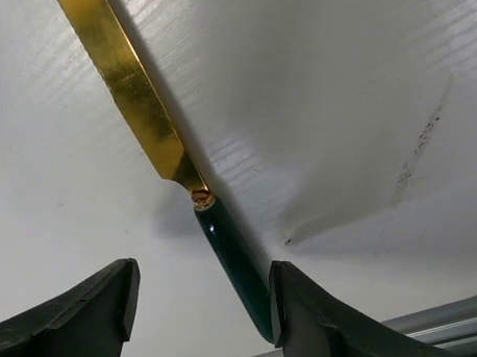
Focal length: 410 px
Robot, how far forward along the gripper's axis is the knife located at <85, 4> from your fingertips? 3.3 centimeters
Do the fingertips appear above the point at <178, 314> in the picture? yes
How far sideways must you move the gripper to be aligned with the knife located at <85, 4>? 3.0 centimeters left
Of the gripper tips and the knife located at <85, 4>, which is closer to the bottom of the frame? the gripper tips
